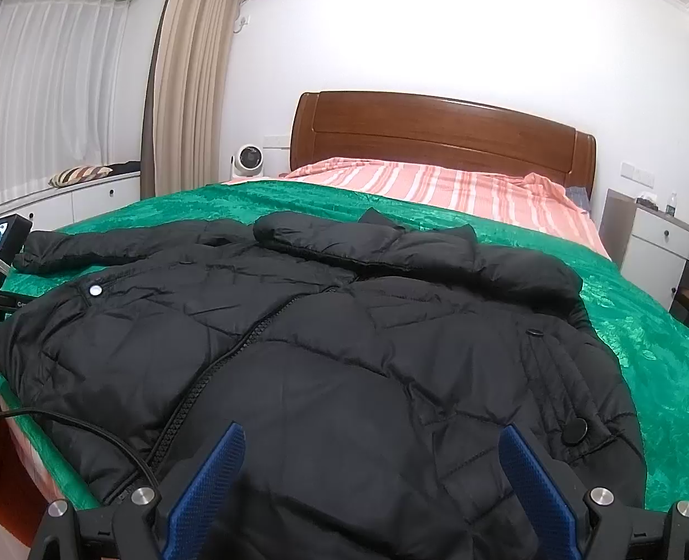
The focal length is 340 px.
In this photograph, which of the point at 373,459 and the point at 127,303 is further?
the point at 127,303

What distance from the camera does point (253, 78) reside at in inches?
96.72

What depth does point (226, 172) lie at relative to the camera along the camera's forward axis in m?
2.766

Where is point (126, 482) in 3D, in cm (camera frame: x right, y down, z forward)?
(-12.2, 10.3, 13.4)

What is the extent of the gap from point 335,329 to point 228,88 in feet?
10.059

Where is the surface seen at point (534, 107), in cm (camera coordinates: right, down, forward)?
(126.6, -125.7, 190.6)

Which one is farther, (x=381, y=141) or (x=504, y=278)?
(x=381, y=141)

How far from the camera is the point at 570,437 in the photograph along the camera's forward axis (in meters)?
0.136

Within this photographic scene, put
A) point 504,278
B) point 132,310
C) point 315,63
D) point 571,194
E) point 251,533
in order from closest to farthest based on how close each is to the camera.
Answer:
point 251,533
point 132,310
point 504,278
point 571,194
point 315,63

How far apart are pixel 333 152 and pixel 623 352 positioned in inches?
90.32

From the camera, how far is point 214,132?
258.3 centimetres

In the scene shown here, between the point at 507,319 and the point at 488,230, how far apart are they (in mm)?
862

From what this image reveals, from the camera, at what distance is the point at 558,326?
26.6 centimetres

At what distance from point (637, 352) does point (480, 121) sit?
2.097m

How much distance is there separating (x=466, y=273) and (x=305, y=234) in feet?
0.721

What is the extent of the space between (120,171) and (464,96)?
244.2cm

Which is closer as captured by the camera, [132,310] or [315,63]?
[132,310]

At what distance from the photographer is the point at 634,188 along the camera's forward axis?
178.4cm

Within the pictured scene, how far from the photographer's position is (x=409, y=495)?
11.7 cm

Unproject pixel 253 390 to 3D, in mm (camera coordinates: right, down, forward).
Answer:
(-47, 55, 163)

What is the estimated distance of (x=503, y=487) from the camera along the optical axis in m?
0.123

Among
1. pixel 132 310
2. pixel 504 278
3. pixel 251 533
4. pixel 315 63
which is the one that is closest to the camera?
pixel 251 533

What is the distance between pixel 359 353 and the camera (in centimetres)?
19.2
